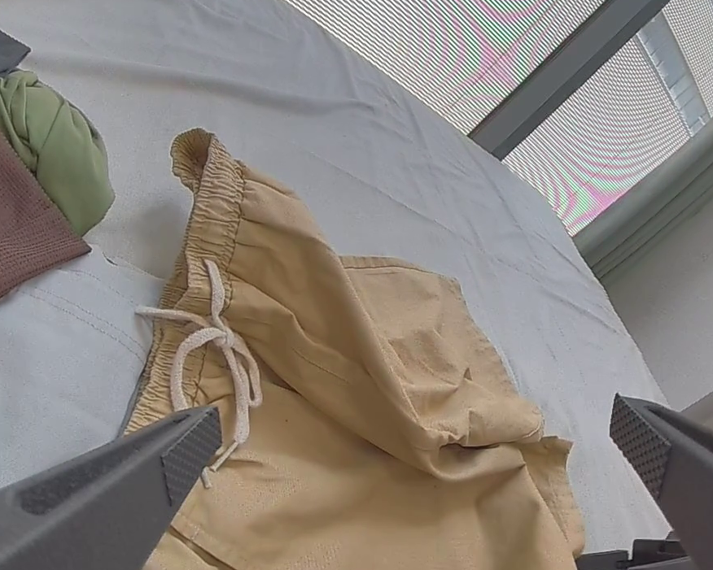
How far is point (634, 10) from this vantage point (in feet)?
3.317

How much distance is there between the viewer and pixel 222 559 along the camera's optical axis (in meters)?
0.202

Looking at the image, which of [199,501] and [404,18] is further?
[404,18]

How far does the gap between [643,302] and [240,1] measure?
81.97 inches

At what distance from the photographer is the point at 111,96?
0.333 metres

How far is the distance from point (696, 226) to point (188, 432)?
2306 mm

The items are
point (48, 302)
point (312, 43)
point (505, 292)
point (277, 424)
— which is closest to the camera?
point (48, 302)

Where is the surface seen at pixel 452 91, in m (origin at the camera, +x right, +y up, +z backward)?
(0.325, 0.655, -1.304)

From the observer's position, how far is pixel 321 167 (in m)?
0.519

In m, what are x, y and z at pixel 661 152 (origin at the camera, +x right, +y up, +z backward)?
(1.350, 0.541, -1.507)

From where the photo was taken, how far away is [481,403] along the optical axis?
1.195 feet

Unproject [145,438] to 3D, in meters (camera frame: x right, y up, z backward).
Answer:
(-0.039, -0.030, -0.075)

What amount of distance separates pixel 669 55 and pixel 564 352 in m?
1.335

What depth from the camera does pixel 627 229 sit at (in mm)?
1685

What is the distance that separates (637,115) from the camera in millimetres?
1352

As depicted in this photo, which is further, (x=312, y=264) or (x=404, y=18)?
(x=404, y=18)

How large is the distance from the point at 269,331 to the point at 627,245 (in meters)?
2.011

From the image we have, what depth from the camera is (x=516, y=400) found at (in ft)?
1.586

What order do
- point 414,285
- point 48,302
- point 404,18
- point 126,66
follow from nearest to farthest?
1. point 48,302
2. point 126,66
3. point 414,285
4. point 404,18

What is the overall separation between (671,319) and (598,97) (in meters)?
1.135

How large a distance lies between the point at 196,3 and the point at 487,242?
0.657 metres

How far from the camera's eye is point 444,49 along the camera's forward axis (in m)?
1.172

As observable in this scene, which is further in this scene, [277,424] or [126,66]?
[126,66]
